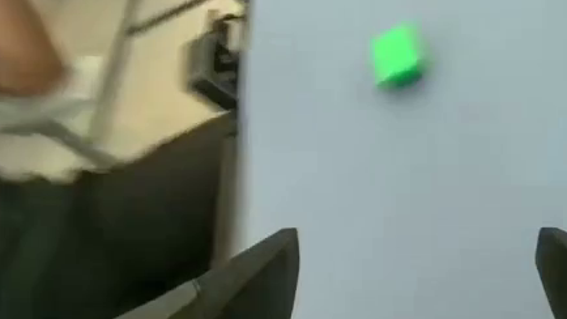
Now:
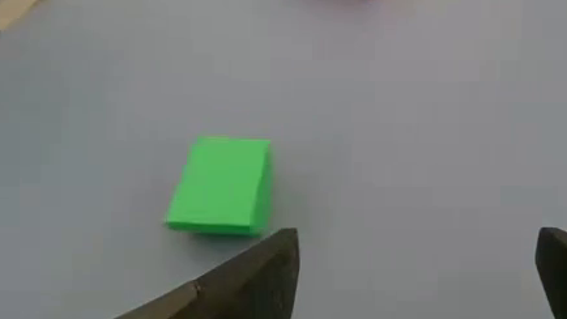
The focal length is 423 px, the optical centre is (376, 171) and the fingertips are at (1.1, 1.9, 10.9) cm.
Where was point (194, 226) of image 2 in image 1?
[388, 80]
